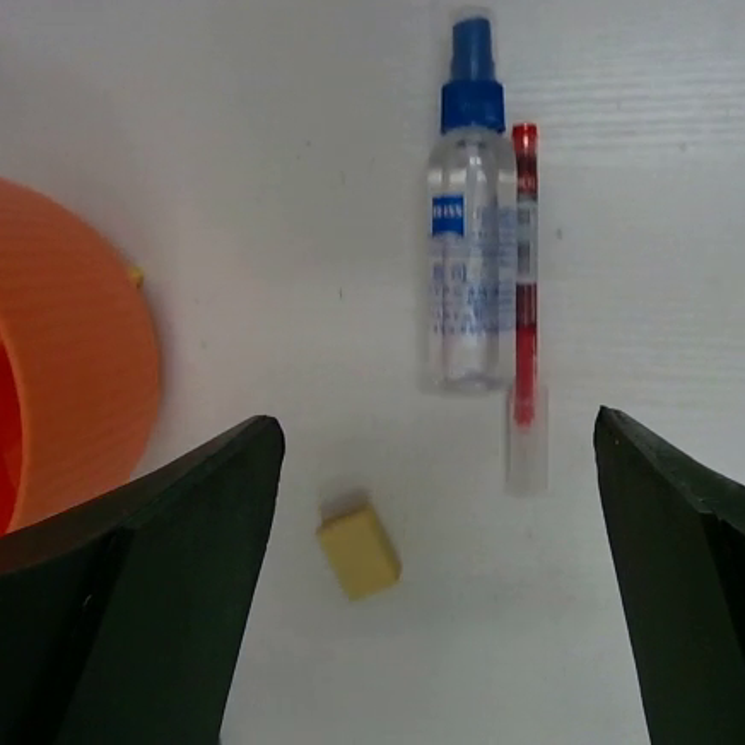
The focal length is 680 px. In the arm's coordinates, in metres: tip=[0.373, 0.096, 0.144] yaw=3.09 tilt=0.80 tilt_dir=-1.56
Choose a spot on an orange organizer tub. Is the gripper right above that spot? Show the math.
Orange organizer tub: at (35, 347)
Going straight down, the gripper lands at: (463, 375)
Error right in the image ≈ -0.112 m
Error up in the image ≈ 0.016 m
Image right, in the arm's axes = (cos(yaw), sin(yaw)) = (cos(3.09), sin(3.09)) = (-0.999, 0.052)
Image up, in the arm's axes = (-sin(yaw), cos(yaw)) = (-0.052, -0.999)
Move = error right × image right + error up × image up = -0.112 × (-0.999, 0.052) + 0.016 × (-0.052, -0.999) = (0.111, -0.022) m
New position = tip + move = (0.373, 0.096) + (0.111, -0.022) = (0.484, 0.074) m
Distance to move = √(0.111² + (-0.022)²) = 0.113 m
Lined up (within 0.02 m)? 0.113 ≥ 0.02, so no
